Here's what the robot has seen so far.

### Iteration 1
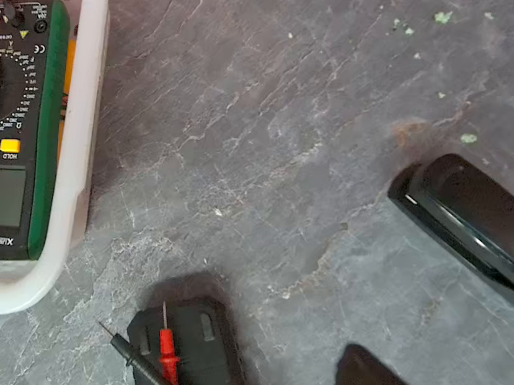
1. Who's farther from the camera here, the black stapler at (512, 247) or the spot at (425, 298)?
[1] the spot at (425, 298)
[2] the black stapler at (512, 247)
[1]
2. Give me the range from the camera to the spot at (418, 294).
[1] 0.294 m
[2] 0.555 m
[1]

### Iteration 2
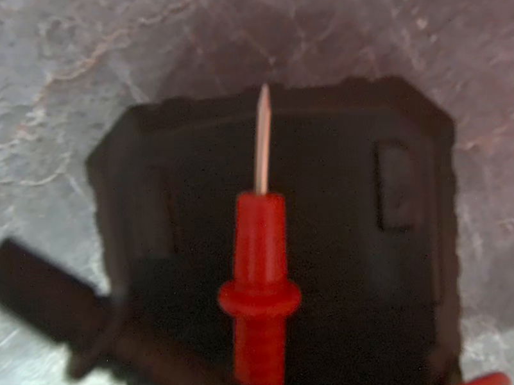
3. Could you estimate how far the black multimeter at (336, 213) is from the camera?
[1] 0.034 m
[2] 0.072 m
[2]

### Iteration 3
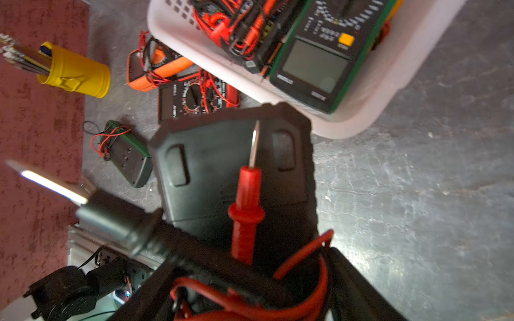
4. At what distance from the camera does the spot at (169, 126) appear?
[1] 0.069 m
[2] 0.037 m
[1]
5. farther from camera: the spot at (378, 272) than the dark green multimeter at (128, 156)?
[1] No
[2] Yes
[1]
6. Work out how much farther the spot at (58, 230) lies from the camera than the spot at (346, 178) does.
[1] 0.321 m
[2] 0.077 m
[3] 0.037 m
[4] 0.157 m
[1]

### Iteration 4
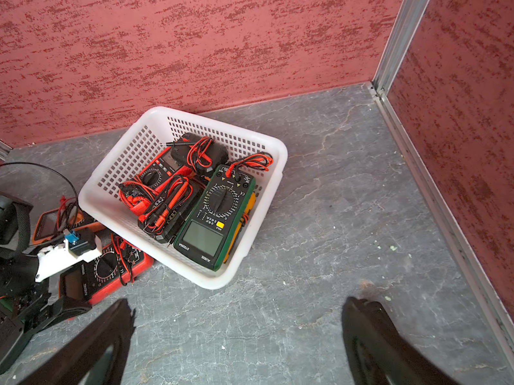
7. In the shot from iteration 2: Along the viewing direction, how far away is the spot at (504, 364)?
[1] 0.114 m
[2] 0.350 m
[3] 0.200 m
[1]
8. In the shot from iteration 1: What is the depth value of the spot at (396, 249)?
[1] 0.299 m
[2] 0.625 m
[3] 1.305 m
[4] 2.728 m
[1]
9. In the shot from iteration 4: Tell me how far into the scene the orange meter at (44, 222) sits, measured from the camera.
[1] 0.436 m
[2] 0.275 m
[1]
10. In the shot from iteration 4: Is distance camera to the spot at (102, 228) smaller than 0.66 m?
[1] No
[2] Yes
[2]
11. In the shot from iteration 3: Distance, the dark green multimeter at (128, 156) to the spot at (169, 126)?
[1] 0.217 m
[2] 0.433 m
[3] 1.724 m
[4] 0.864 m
[2]
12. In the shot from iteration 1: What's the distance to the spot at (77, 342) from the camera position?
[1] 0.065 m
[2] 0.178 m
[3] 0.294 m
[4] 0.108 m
[3]
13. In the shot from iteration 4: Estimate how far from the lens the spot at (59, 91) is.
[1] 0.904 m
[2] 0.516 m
[2]
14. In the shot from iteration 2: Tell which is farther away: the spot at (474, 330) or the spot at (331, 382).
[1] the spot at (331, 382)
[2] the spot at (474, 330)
[2]
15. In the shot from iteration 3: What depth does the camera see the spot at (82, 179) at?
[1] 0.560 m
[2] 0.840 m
[1]
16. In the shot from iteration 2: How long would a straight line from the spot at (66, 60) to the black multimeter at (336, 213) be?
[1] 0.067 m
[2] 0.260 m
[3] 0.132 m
[1]
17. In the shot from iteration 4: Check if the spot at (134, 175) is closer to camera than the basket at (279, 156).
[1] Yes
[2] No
[2]
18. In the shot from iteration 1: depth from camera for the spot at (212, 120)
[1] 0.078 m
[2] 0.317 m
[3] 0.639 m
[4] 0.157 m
[2]
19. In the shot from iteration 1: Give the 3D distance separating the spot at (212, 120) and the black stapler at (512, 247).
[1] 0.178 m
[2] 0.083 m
[1]
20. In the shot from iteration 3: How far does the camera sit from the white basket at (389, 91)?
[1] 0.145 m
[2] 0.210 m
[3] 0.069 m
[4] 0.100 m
[1]
